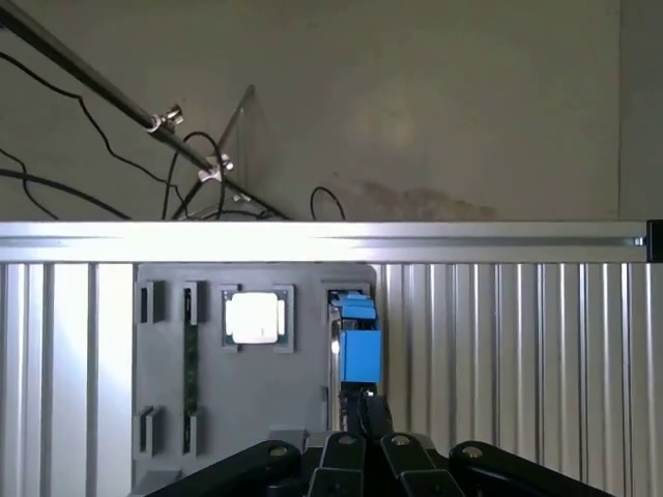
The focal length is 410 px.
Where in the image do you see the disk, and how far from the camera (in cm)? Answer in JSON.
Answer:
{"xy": [357, 347], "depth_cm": 20.3}

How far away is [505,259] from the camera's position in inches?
14.44

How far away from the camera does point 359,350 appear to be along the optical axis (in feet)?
0.67

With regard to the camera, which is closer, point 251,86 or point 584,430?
point 584,430

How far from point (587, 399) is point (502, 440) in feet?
0.28

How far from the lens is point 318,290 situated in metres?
0.35

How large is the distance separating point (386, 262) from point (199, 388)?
197 millimetres

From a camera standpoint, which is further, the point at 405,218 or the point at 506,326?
the point at 405,218

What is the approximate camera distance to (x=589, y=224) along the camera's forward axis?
1.210ft

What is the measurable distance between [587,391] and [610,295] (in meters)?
0.09

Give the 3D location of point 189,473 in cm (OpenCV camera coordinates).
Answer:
(-12.2, 19.1, 34.9)

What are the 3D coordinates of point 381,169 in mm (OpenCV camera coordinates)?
(151, -248, 1206)

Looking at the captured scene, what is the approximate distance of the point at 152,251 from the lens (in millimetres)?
359

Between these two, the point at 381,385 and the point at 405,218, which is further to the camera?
the point at 405,218

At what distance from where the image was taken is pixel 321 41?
1219 mm

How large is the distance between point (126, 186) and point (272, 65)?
0.56m

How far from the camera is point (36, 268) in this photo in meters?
0.36

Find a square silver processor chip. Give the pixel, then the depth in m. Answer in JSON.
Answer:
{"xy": [255, 318], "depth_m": 0.339}

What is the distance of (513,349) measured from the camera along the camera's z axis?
0.37 metres
